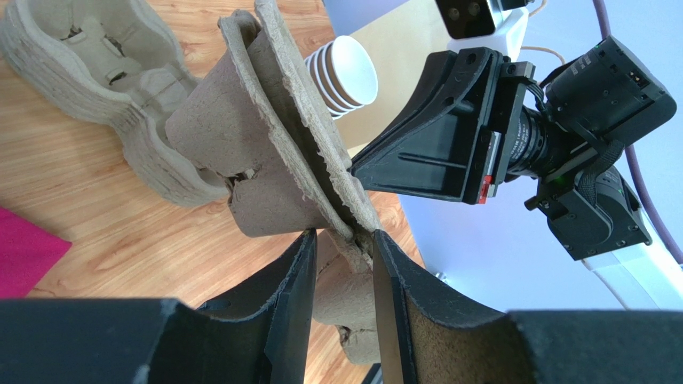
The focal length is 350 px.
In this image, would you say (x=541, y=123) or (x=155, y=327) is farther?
(x=541, y=123)

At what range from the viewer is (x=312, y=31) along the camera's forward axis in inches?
25.19

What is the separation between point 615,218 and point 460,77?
0.569 feet

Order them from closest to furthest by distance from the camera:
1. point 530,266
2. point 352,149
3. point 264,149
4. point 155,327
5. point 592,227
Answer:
point 155,327
point 264,149
point 592,227
point 352,149
point 530,266

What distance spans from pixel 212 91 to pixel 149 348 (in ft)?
0.399

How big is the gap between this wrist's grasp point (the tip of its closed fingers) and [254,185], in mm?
45

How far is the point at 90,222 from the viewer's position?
1.049 ft

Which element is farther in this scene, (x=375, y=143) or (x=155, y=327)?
(x=375, y=143)

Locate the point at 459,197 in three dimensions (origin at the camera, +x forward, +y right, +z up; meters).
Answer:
(0.231, 0.075, -0.001)

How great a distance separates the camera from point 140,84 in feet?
0.948

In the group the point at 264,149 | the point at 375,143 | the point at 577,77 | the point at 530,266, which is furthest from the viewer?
the point at 530,266

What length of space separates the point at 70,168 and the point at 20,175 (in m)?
0.034

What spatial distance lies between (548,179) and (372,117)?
0.292m

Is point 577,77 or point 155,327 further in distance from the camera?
point 577,77

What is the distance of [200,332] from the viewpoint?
0.037 m

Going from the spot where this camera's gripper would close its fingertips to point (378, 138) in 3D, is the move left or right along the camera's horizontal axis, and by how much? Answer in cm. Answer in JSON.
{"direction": "right", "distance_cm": 2.1}

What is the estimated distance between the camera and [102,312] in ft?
0.106

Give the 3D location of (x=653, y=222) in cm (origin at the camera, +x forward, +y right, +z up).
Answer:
(29.8, 26.7, -2.4)

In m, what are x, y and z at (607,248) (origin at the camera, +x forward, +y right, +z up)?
(0.285, 0.217, -0.044)

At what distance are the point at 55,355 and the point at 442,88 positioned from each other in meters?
0.232

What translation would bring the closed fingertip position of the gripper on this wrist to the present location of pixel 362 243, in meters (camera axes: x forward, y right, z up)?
(0.003, 0.008, -0.002)

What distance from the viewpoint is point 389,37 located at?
0.538 m

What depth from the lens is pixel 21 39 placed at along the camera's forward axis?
24.2cm

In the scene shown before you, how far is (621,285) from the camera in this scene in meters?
0.304

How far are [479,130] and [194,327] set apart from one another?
0.223m

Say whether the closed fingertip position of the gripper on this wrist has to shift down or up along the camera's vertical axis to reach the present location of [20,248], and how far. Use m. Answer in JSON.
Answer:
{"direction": "down", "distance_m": 0.022}

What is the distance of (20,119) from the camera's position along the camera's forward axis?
29.5 cm
